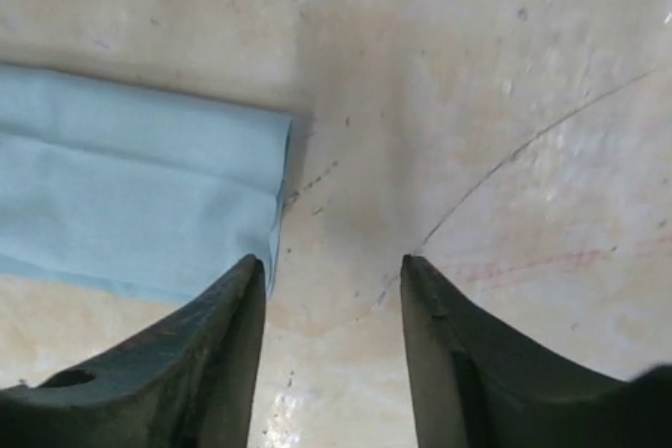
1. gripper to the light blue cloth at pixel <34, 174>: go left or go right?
left
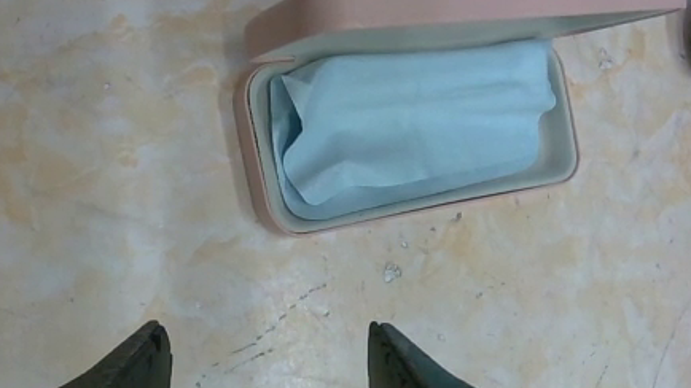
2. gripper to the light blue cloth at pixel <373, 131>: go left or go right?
right
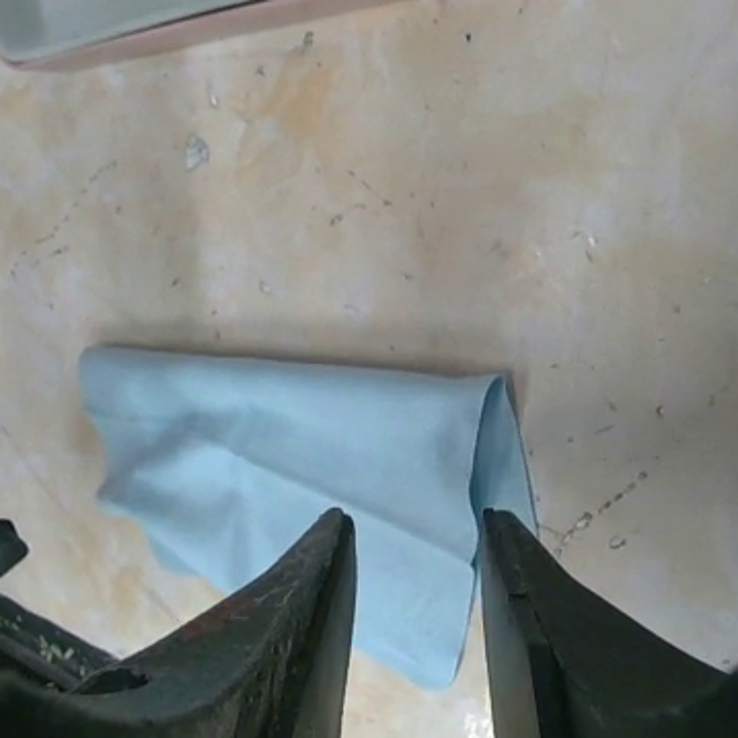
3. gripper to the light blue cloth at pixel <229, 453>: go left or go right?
left
